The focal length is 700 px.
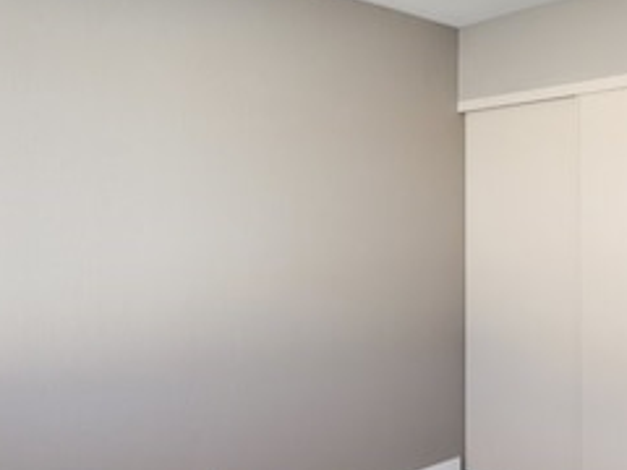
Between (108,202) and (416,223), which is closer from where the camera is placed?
(108,202)

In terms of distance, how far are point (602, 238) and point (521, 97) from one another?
2.68ft

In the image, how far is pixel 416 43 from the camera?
350 cm

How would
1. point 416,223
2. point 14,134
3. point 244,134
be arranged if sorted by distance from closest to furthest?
point 14,134 → point 244,134 → point 416,223

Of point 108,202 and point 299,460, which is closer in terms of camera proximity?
point 108,202

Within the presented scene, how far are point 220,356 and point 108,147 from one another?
0.91 m

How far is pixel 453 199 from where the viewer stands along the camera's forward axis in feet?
12.0

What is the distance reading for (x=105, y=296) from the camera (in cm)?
260

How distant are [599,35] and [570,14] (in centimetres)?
20

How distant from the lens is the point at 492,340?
3.56m

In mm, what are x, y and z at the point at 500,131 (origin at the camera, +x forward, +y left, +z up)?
(3503, -980, 531)

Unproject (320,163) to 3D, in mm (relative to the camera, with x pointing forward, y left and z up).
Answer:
(3140, -52, 321)

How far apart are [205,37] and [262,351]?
1.29 m

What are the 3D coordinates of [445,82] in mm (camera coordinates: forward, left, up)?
(3621, -717, 805)

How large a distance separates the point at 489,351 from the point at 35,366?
2.16 metres

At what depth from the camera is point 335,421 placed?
320 cm

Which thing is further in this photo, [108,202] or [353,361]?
[353,361]

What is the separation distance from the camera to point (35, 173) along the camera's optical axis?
2.46 m

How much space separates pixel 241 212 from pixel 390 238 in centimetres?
83

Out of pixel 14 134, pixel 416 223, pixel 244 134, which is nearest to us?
pixel 14 134

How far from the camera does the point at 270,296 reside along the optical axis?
2989 millimetres

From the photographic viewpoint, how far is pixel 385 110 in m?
3.37

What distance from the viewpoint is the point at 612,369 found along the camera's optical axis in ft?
9.72
